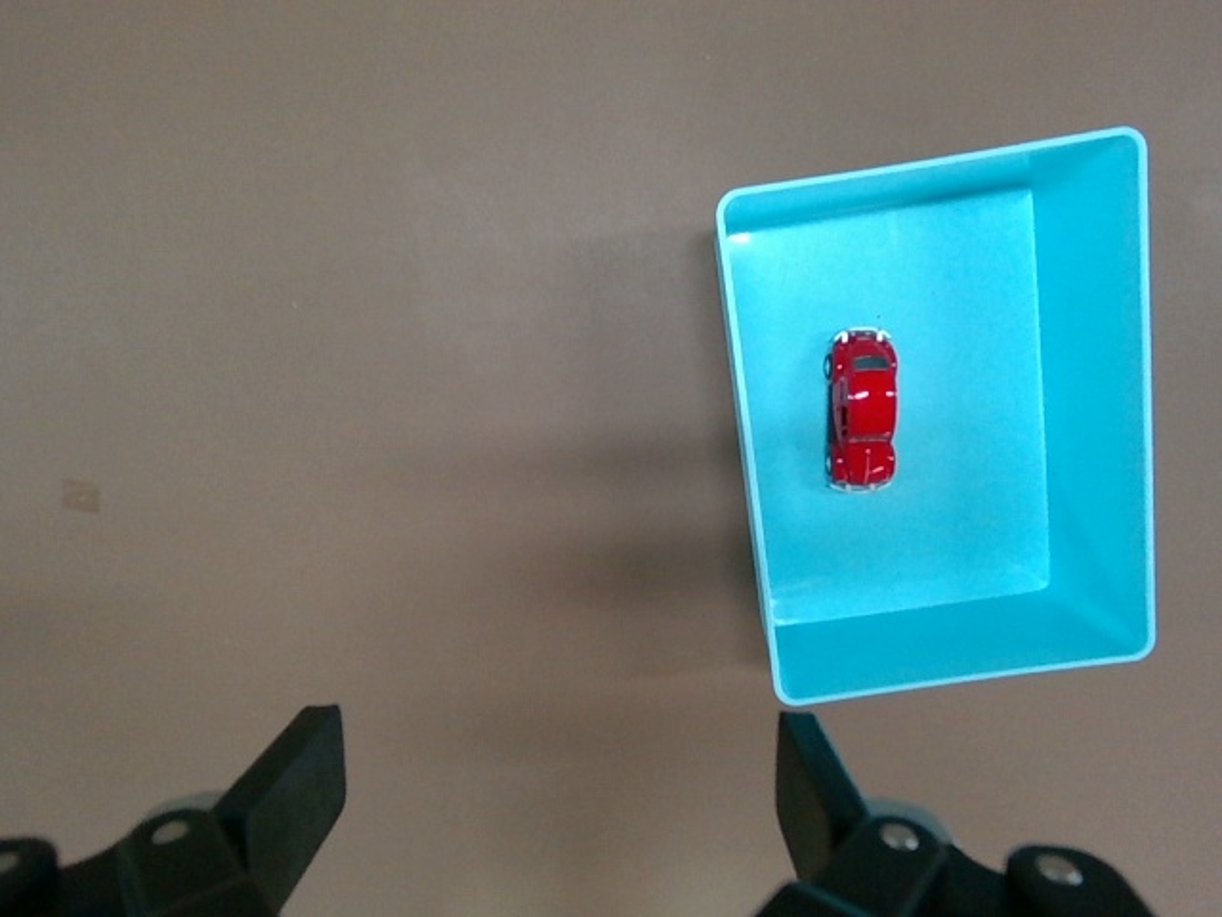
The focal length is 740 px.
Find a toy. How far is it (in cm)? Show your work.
Position in the image: (860, 367)
Edge pixels: (861, 327), (861, 490)
Apparent size = 490 - 327 = 163 px
Physical size: about 11.4 cm
Depth = focal length * physical size / apparent size = 740 * 11.4 / 163 = 51.8 cm
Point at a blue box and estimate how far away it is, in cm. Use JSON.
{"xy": [1003, 558], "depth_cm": 55.3}
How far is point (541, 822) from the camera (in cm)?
60.4
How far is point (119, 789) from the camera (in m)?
0.610
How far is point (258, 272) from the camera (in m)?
0.532
